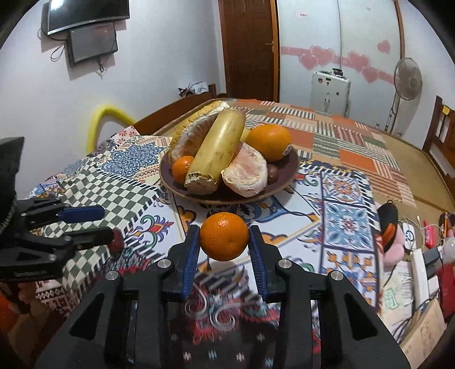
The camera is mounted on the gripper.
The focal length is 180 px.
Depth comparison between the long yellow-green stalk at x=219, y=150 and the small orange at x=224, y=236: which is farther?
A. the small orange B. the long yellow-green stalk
B

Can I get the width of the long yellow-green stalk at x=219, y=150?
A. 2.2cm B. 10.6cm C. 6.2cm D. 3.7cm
D

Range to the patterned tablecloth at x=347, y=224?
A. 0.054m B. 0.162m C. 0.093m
B

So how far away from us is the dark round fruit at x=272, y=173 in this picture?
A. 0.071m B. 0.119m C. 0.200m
C

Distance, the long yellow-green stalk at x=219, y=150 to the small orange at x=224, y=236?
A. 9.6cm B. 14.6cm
A

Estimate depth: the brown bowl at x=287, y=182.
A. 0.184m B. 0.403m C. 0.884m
A

